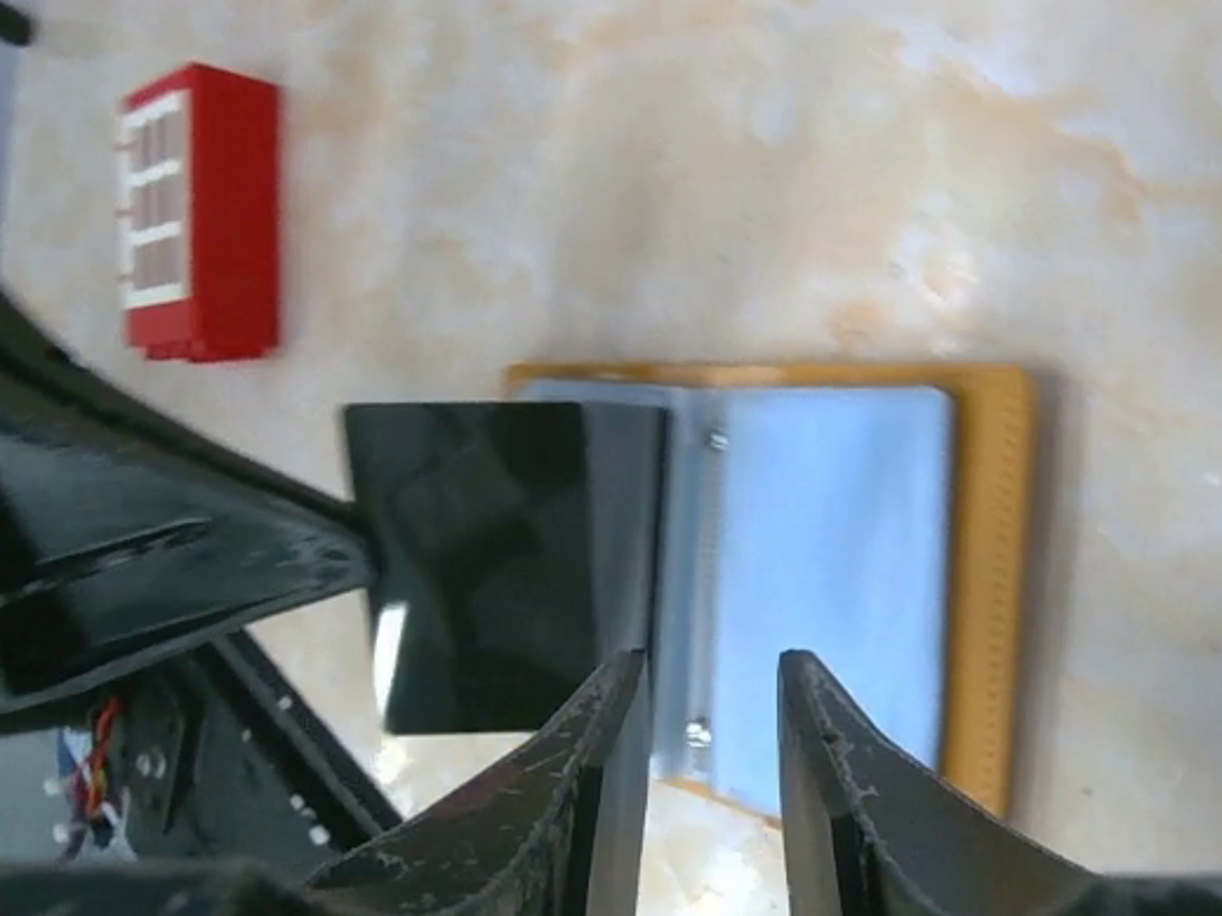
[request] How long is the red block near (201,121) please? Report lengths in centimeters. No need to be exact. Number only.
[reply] 10
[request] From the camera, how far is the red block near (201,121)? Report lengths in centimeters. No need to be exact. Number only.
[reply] 35
